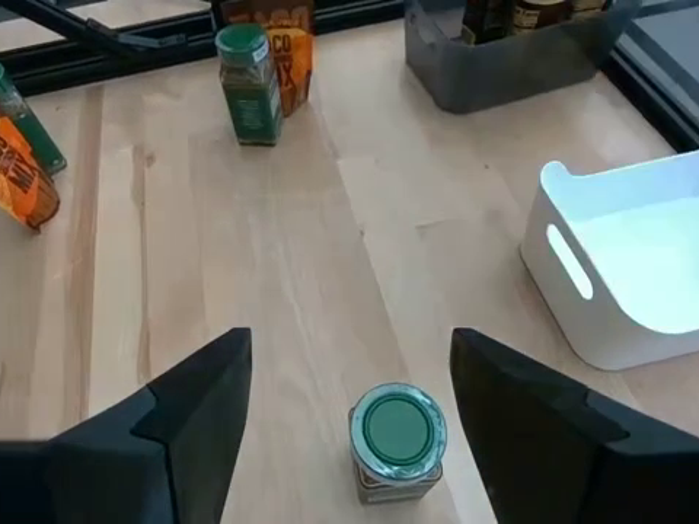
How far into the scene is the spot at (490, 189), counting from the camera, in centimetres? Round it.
43 centimeters

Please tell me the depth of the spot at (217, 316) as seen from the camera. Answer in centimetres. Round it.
37 centimeters

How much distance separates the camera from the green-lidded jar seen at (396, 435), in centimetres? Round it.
22 centimeters

